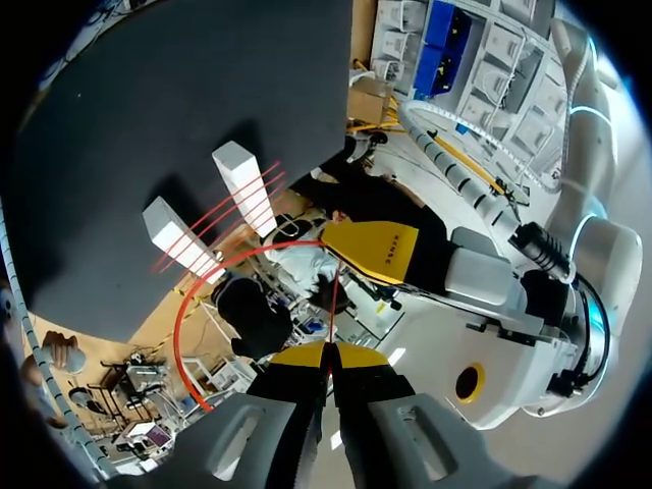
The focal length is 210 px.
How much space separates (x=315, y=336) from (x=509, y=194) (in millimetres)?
3048

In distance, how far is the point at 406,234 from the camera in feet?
0.32

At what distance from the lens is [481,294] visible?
0.07 metres

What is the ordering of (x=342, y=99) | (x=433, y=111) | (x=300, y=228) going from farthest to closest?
(x=300, y=228) → (x=342, y=99) → (x=433, y=111)

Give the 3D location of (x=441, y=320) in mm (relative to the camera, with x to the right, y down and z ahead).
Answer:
(2065, 1333, 3479)

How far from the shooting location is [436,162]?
0.09m

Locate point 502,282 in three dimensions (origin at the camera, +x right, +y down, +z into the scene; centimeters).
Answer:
(7.6, 1.5, 7.2)

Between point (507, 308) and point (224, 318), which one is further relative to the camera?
point (224, 318)

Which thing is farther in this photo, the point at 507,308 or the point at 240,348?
the point at 240,348

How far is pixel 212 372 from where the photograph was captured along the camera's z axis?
353.2 cm

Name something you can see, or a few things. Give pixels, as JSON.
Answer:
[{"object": "thin red tape", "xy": [333, 306]}]

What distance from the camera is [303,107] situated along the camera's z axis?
0.52m

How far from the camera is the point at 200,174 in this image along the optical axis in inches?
16.82

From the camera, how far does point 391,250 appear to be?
0.10m

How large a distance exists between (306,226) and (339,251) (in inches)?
52.29

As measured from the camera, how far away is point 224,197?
0.54m

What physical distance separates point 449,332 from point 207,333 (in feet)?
11.95

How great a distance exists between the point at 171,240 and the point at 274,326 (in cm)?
130.1
